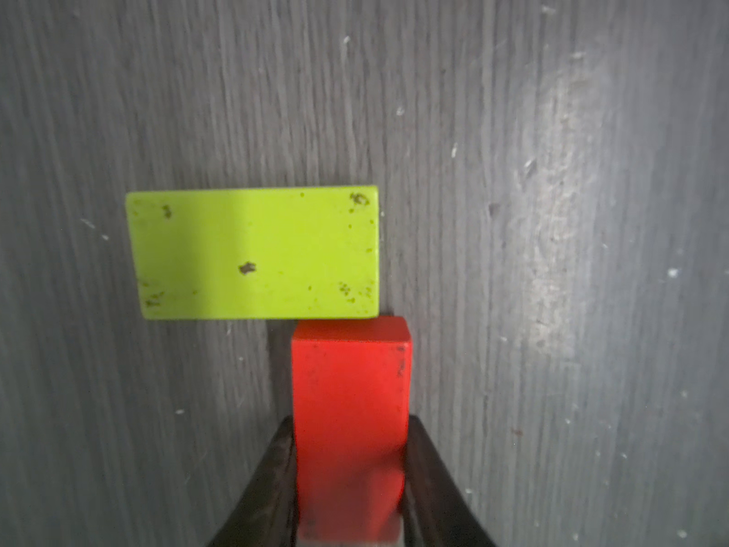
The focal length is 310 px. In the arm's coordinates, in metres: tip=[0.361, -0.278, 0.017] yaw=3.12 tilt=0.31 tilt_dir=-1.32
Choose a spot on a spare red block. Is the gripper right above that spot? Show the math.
Spare red block: pixel (349, 374)
Where the gripper would land: (346, 435)
Gap right in the image ≈ 0.002 m
Gap up in the image ≈ 0.029 m
Image right, in the arm's axes = (cos(yaw), sin(yaw)) = (cos(3.12), sin(3.12)) = (-1.000, 0.022)
Image up, in the arm's axes = (-sin(yaw), cos(yaw)) = (-0.022, -1.000)
Move = gap right · image right + gap up · image up = 0.002 · (-1.000, 0.022) + 0.029 · (-0.022, -1.000) = (-0.003, -0.029) m
Goal = tip + move = (0.361, -0.278) + (-0.003, -0.029) = (0.358, -0.307) m
Length of the move = √((-0.003)² + (-0.029)²) = 0.029 m
Lined up (within 0.02 m)? 0.029 ≥ 0.02, so no
